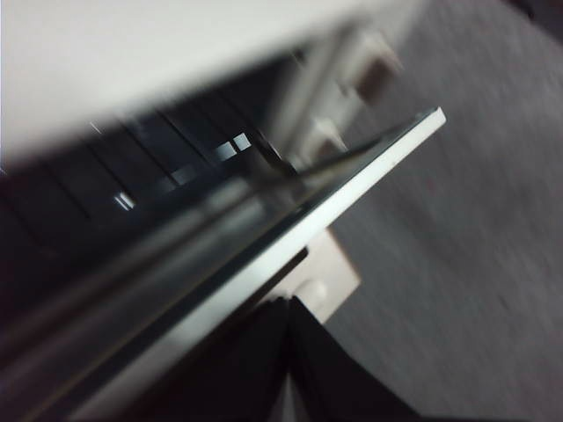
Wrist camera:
the surface at (x=341, y=380) or the surface at (x=395, y=328) in front - the surface at (x=341, y=380)
camera-to-surface at (x=452, y=83) distance - 50.4cm
nearer item, the surface at (x=215, y=310) vs the surface at (x=543, y=274) - the surface at (x=215, y=310)
camera range to the surface at (x=545, y=321) - 36.1cm
the surface at (x=101, y=47) camera distance - 11.4cm
